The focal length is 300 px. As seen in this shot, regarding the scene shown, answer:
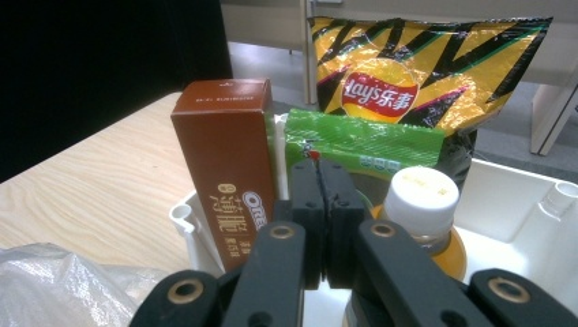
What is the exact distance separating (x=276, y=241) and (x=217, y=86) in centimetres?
14.4

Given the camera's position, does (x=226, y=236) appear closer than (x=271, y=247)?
No

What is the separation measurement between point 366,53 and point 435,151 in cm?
9.6

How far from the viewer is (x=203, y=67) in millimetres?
1456

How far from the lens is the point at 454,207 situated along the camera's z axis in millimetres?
129

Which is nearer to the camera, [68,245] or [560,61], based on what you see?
[68,245]

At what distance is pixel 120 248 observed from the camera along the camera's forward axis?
0.330 meters

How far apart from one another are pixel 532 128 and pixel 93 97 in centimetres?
204.0

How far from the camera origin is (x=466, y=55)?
18.8 cm

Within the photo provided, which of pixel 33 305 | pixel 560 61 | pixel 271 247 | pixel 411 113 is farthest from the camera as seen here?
pixel 560 61

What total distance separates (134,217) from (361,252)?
1.209ft

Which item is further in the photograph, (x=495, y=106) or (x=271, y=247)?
(x=495, y=106)

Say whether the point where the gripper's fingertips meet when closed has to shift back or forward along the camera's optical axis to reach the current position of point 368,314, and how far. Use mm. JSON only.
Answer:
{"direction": "back", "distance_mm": 46}

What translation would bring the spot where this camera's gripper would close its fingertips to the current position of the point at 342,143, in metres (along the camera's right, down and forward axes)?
(0.031, -0.021, 0.107)

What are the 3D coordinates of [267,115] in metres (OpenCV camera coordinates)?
(-0.012, -0.029, 0.176)

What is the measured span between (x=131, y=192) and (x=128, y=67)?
1.044 metres

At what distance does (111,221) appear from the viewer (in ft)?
1.198

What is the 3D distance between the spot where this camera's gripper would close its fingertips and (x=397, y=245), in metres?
0.052

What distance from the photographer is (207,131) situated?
0.556 ft

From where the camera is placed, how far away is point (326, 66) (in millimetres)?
250

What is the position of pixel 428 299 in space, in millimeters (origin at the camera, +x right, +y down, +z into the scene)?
(23, 23, 49)

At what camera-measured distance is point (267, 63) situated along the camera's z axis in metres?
2.542

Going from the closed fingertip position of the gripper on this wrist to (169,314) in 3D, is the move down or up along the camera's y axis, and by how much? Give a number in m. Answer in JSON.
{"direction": "down", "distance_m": 0.019}

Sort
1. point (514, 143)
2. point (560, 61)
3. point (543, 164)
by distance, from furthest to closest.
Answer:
1. point (514, 143)
2. point (543, 164)
3. point (560, 61)

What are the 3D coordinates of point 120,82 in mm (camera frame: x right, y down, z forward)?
(-694, -337, 1215)

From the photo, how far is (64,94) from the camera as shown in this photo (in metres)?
1.044

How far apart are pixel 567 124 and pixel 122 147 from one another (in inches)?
79.71
